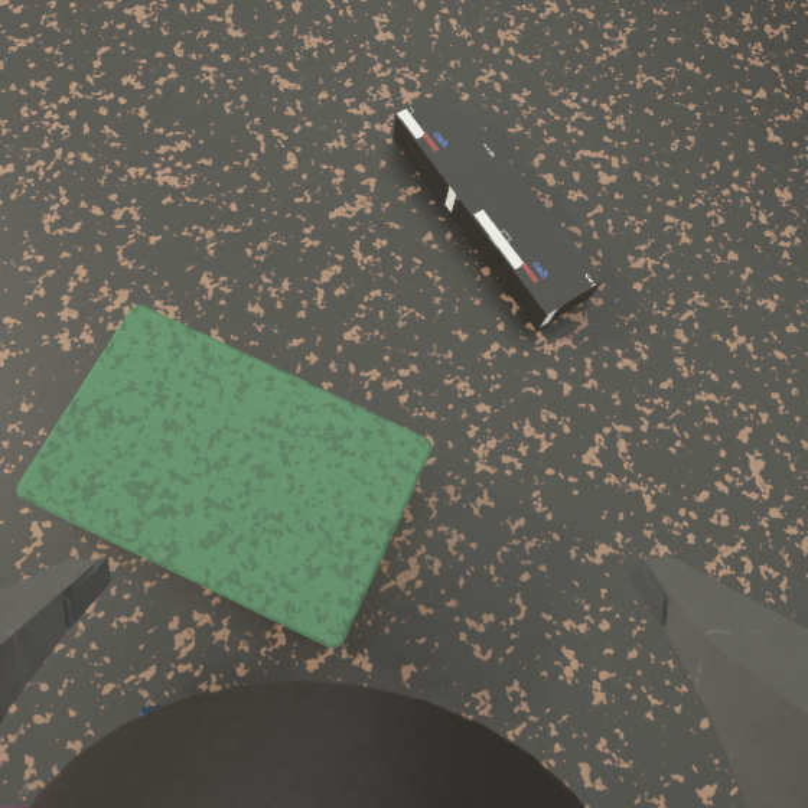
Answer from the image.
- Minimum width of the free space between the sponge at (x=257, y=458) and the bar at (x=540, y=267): 7.0 cm
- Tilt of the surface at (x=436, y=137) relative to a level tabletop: 0°
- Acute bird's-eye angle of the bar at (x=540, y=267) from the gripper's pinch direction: 56°
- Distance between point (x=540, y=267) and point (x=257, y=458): 12.6 cm
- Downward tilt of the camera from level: 72°
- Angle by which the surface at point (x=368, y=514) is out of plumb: 90°
